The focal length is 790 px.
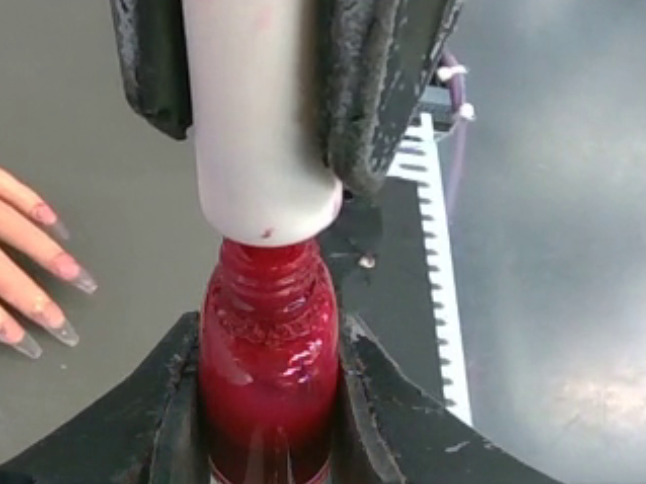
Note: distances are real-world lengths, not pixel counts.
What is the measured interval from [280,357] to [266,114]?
0.126 ft

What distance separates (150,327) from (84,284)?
40mm

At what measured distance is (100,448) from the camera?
85mm

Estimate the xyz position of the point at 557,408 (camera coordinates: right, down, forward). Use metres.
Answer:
(0.125, 0.089, 0.434)

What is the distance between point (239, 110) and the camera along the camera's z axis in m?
0.074

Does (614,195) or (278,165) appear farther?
(614,195)

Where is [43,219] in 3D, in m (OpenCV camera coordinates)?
(-0.133, -0.011, 0.367)

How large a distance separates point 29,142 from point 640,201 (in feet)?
1.238

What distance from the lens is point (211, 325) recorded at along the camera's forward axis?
105mm

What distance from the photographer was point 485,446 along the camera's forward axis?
0.090 metres

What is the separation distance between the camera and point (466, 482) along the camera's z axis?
0.253ft

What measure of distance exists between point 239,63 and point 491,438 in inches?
14.73

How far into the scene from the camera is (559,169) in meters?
0.512

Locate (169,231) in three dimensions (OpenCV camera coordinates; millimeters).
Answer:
(-81, -5, 410)

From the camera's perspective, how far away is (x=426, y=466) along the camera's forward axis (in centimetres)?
8.2

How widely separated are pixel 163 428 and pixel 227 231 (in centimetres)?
2.5

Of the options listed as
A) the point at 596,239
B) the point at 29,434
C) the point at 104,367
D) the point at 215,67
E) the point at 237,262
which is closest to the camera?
the point at 215,67

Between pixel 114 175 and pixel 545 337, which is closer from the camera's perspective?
pixel 114 175

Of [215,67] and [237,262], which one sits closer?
[215,67]

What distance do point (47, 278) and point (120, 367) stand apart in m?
0.057

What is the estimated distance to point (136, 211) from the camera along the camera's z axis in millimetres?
409

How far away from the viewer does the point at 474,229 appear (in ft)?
1.544

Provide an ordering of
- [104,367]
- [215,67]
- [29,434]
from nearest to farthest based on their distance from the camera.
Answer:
[215,67]
[29,434]
[104,367]
